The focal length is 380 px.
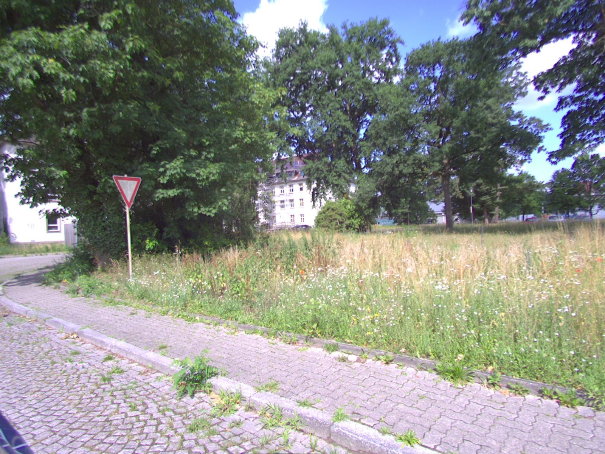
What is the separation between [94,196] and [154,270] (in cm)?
398

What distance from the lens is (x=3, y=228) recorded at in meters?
41.5

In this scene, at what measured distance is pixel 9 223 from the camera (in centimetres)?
3997

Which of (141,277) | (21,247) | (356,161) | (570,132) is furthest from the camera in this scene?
(356,161)

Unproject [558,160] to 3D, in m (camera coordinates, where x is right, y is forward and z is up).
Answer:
(14.64, 22.22, 3.71)

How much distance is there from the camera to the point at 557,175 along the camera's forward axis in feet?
232

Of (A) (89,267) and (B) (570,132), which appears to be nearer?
(A) (89,267)

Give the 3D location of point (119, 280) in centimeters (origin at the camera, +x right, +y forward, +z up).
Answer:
(-447, 904, -128)

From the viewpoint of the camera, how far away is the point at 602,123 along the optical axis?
2114 centimetres

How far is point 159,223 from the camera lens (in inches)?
620

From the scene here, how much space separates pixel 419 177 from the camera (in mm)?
39940

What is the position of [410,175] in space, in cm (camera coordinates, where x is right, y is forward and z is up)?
(985, 3489, 461)

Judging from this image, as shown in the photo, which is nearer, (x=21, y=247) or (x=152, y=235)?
(x=152, y=235)

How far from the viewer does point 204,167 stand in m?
11.2

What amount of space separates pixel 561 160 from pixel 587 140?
146cm

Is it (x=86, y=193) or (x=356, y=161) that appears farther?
(x=356, y=161)

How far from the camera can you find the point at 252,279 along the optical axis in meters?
7.20

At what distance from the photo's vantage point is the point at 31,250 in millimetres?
35630

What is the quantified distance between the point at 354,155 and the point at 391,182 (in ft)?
37.3

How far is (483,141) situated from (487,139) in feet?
4.22

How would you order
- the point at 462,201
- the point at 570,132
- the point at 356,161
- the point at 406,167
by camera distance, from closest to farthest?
the point at 570,132
the point at 406,167
the point at 356,161
the point at 462,201

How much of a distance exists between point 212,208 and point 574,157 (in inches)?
781

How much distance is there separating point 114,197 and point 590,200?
76.2 m
